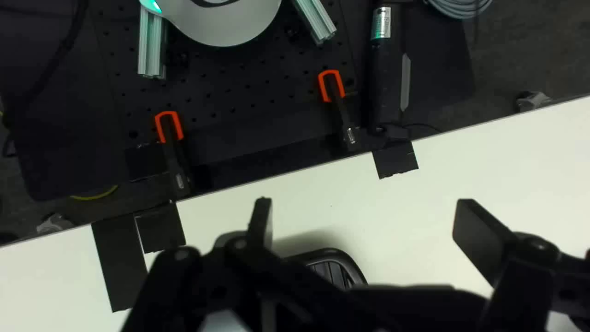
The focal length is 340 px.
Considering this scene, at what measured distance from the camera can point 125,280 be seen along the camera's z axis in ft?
1.318

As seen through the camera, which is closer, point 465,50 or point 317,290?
point 317,290

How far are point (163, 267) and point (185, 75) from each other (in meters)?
0.370

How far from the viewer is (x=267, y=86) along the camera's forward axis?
0.435 metres

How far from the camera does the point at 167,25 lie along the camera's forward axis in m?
0.414

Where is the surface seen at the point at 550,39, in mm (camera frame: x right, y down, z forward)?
(943, -475, 1260)

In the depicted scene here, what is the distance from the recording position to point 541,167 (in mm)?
422

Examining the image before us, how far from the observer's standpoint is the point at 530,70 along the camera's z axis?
1.262 meters

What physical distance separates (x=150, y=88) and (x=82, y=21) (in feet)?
0.375

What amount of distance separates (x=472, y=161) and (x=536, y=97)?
1.069 m

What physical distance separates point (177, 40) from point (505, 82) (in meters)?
1.259

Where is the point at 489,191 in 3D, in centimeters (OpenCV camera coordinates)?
(23.9, 3.0, 41.8)

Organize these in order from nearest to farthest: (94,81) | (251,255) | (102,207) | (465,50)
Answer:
(251,255)
(94,81)
(465,50)
(102,207)

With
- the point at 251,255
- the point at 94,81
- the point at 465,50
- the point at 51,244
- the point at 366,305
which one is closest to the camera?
the point at 366,305

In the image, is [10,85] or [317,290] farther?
[10,85]

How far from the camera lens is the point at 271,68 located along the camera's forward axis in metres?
0.435

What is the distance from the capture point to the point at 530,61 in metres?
1.260

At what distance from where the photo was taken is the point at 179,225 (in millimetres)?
401

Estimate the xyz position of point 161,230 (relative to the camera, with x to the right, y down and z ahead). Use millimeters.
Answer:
(-160, 75, 400)

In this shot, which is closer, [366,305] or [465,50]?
[366,305]

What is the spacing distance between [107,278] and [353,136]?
0.338 meters

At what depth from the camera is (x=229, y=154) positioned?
1.452 feet

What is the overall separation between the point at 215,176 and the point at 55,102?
0.217 meters
